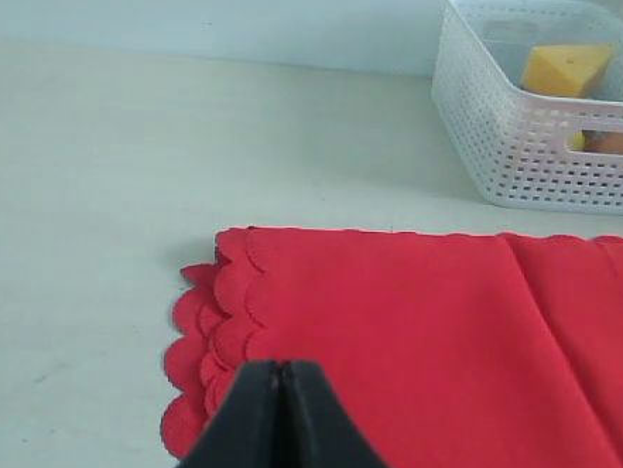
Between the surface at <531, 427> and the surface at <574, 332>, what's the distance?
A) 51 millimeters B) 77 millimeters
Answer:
B) 77 millimeters
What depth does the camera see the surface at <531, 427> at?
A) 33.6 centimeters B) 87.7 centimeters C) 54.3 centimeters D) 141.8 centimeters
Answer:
A) 33.6 centimeters
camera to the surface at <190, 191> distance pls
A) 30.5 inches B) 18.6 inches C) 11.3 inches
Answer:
B) 18.6 inches
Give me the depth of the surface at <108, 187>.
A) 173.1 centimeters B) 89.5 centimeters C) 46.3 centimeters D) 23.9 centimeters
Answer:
C) 46.3 centimeters
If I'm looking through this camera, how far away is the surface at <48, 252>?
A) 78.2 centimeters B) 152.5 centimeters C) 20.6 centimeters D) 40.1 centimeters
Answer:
D) 40.1 centimeters
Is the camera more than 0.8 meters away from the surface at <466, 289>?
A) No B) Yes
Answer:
A) No
